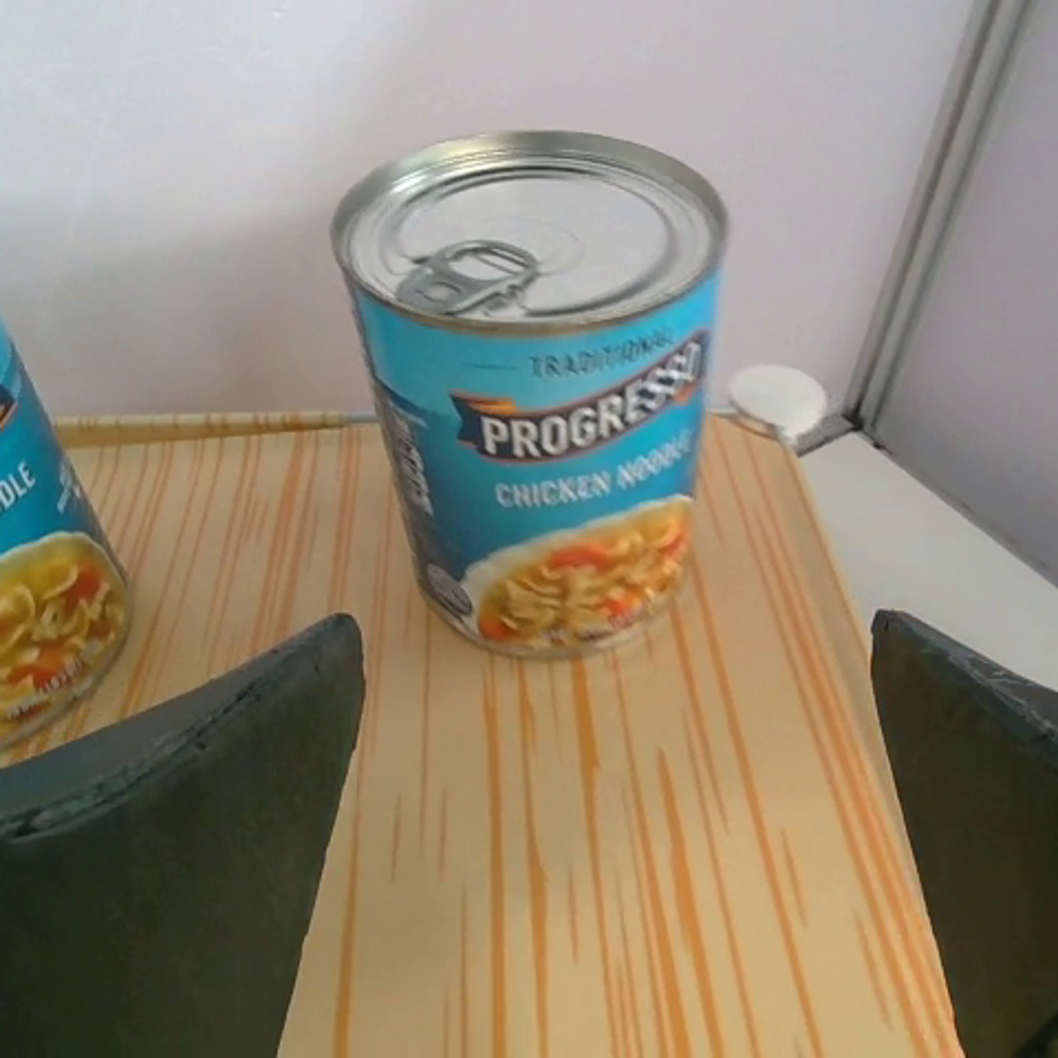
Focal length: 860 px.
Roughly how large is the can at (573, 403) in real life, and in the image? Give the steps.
Real size ≈ 13.2 cm
Opposite edges: (505, 132), (630, 628)
Size in the image = sqrt((630 - 505)^2 + (628 - 132)^2) = 512 px
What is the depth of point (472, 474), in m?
0.190
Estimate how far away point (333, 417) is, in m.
0.303
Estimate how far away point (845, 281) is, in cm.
69.7
